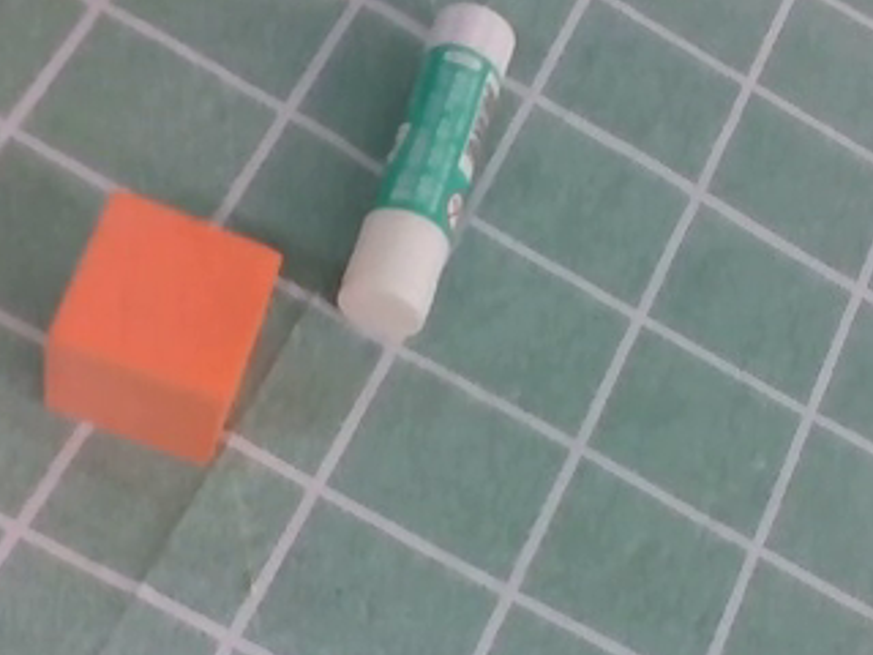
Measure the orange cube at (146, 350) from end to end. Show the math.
Actual span ≈ 4.8 cm
Edge pixels: (117, 433), (195, 218)
Span in pixels = √((195 − 117)² + (433 − 218)²) = 229 px
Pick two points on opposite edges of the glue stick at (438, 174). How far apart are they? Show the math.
Actual span ≈ 1.9 cm
Edge pixels: (391, 158), (471, 186)
Span in pixels = √((471 − 391)² + (186 − 158)²) = 85 px
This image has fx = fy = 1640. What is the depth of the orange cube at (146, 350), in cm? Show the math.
Depth = focal length × actual span ÷ span in pixels = 1640 × 4.8 ÷ 229 = 34.4 cm
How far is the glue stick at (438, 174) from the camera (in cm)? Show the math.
Depth = focal length × actual span ÷ span in pixels = 1640 × 1.9 ÷ 85 = 36.7 cm
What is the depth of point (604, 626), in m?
0.371
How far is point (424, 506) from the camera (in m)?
0.367
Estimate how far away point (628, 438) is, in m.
0.391
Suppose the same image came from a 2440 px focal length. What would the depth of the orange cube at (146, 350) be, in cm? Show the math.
Depth = focal length × actual span ÷ span in pixels = 2440 × 4.8 ÷ 229 = 51.1 cm
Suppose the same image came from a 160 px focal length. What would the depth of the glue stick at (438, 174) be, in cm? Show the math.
Depth = focal length × actual span ÷ span in pixels = 160 × 1.9 ÷ 85 = 3.6 cm
